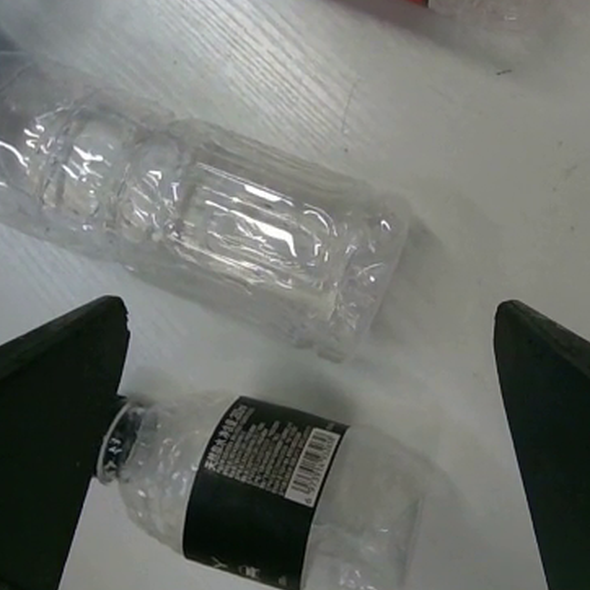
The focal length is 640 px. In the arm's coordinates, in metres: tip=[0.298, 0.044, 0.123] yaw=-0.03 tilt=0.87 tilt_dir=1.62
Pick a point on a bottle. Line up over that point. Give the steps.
Bottle: at (294, 501)
Going straight down, the gripper lands at: (335, 286)
Error right in the picture ≈ -0.012 m
Error up in the picture ≈ -0.068 m
Picture right, in the arm's axes = (cos(yaw), sin(yaw)) = (cos(-0.03), sin(-0.03)) = (1.000, -0.030)
Picture up, in the arm's axes = (-sin(yaw), cos(yaw)) = (0.030, 1.000)
Move = error right × picture right + error up × picture up = -0.012 × (1.000, -0.030) + (-0.068) × (0.030, 1.000) = (-0.014, -0.068) m
Goal = tip + move = (0.298, 0.044) + (-0.014, -0.068) = (0.284, -0.024) m
Length of the move = √((-0.014)² + (-0.068)²) = 0.069 m
Already lined up (within 0.02 m)? 0.069 ≥ 0.02, so no
